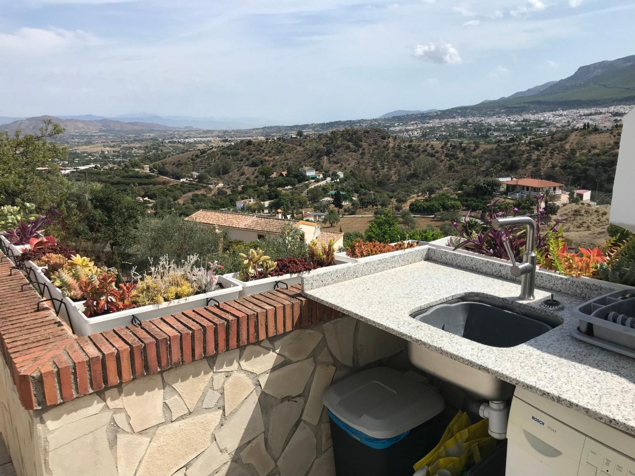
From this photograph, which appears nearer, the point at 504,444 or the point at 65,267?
the point at 504,444

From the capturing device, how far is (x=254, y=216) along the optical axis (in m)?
33.4

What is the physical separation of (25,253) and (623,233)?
4139 mm

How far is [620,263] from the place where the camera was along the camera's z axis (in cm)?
207

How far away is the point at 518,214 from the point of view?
8.19ft

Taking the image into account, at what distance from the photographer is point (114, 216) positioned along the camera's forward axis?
61.7 ft

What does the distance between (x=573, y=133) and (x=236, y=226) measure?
3975cm

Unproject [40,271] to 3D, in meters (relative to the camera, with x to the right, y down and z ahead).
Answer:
(-1.83, 0.22, 2.90)

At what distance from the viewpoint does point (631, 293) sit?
6.07 ft

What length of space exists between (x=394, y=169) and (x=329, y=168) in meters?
9.59

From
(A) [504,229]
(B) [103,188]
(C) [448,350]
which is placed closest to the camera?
(C) [448,350]

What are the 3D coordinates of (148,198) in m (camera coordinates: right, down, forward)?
(-17.96, -4.17, 46.69)

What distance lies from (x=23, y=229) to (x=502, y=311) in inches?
177

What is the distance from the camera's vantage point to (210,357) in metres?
1.83

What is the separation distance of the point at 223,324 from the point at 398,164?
194ft

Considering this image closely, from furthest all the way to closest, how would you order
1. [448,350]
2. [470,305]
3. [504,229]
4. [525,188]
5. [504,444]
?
[525,188] → [504,229] → [470,305] → [504,444] → [448,350]

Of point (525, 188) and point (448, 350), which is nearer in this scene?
point (448, 350)

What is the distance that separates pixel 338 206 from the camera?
169 feet

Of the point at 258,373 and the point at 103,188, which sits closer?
the point at 258,373

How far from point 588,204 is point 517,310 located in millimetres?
39485

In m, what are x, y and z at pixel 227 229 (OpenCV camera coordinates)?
(-6.39, -0.57, 31.03)

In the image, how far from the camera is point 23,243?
14.0 feet

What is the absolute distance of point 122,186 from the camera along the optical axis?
45.6 meters
